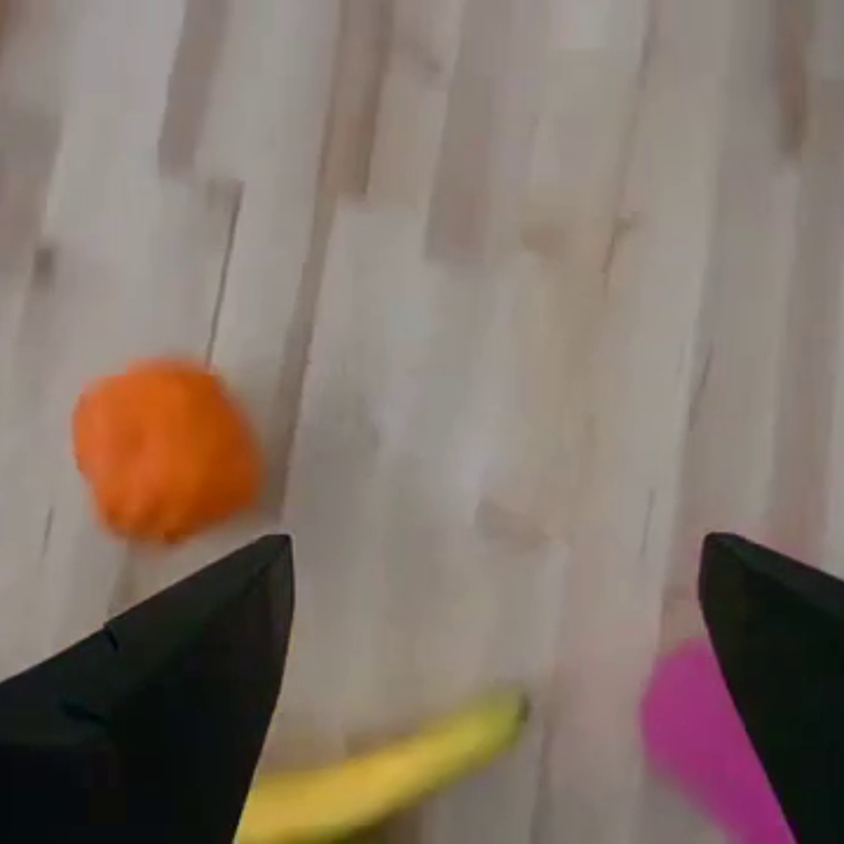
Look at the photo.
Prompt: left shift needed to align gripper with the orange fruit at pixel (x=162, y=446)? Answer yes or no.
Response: yes

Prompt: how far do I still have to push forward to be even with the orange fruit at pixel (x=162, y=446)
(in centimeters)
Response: 16.2 cm

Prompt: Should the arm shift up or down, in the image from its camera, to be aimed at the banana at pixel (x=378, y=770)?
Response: down

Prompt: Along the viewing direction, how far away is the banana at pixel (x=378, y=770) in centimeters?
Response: 30.1 cm

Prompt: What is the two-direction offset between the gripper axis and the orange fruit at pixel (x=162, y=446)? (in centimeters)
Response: left 11.0 cm and down 4.5 cm

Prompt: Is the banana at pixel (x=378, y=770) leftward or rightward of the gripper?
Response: left

